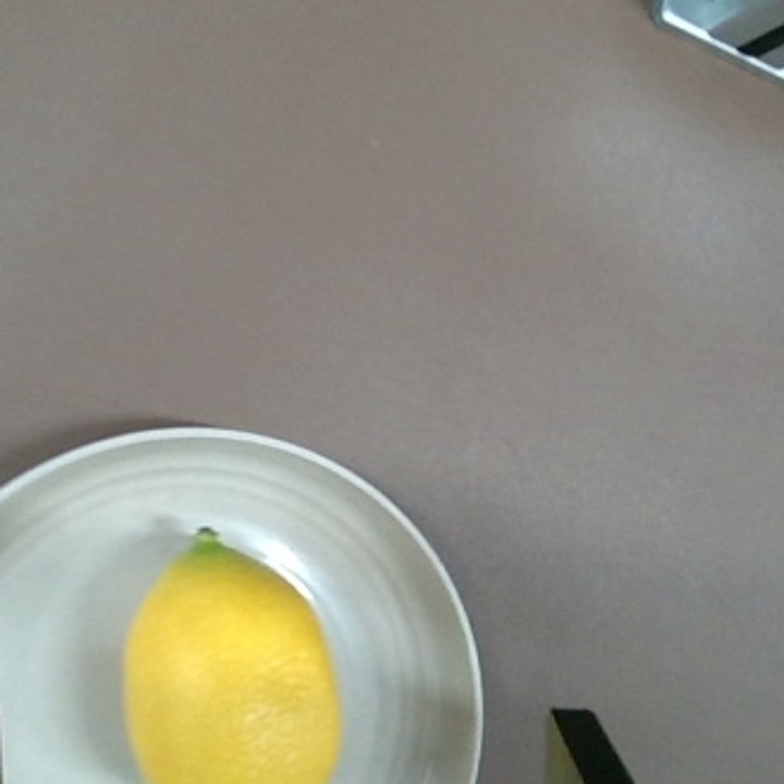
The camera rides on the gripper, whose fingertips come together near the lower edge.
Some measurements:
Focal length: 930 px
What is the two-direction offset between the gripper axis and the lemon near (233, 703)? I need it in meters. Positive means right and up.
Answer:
[-0.017, -0.027]
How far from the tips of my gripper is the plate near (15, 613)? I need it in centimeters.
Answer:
15.1
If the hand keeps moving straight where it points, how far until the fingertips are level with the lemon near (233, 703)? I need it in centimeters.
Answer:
8.5
